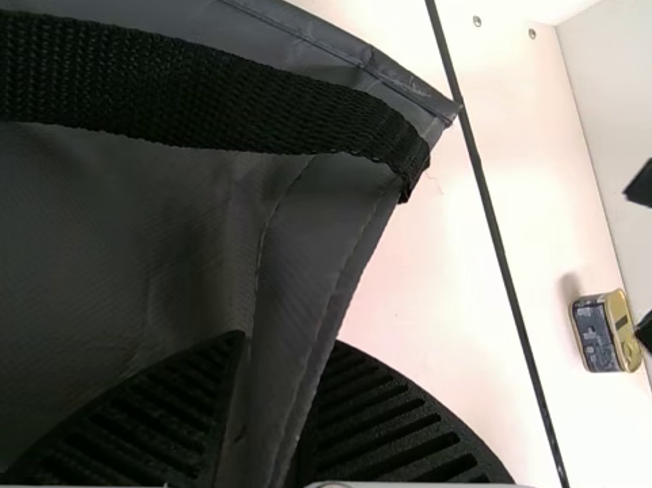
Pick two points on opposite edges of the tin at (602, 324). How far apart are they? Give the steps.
Actual span: about 9.6 cm
Edge pixels: (593, 294), (618, 371)
Span in pixels = sqrt((618 - 593)^2 + (371 - 294)^2) = 81 px
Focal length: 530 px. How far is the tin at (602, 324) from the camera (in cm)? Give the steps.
Depth = focal length * actual span / span in pixels = 530 * 9.6 / 81 = 62.8 cm
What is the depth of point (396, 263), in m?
0.459
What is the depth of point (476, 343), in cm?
51.4
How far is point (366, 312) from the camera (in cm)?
42.8
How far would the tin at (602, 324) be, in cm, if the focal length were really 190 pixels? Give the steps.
Depth = focal length * actual span / span in pixels = 190 * 9.6 / 81 = 22.5 cm
